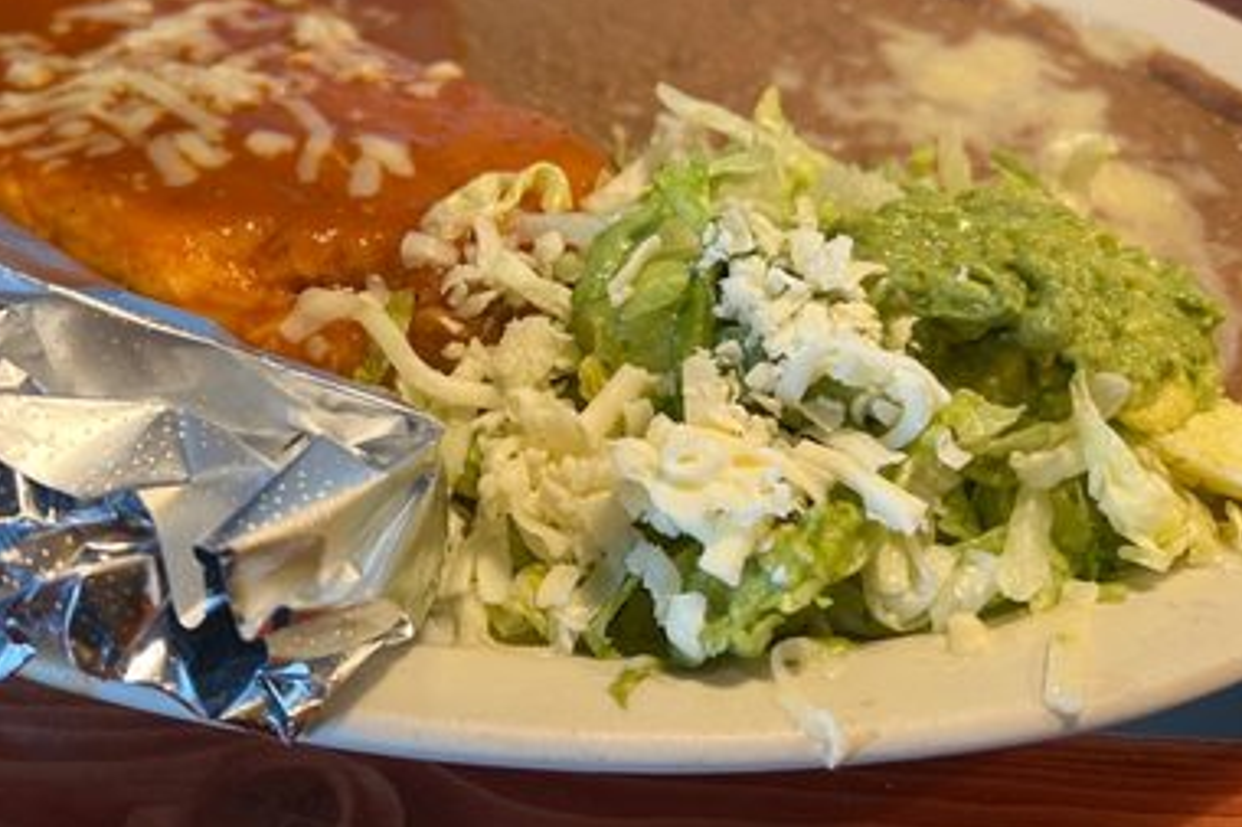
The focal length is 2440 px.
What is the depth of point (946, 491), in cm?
36.2
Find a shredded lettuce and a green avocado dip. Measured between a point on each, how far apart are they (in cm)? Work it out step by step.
Shredded lettuce: pixel (808, 403), depth ≈ 35.6 cm
Green avocado dip: pixel (1037, 302), depth ≈ 36.4 cm
Gap in the image plane ≈ 3.8 cm
Depth gap = 36.4 − 35.6 = 0.8 cm
Straight-line distance = √(gap in the image plane² + depth gap²) = √(3.8² + 0.8²) = 3.9 cm
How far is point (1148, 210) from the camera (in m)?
0.454
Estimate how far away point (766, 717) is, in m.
0.335
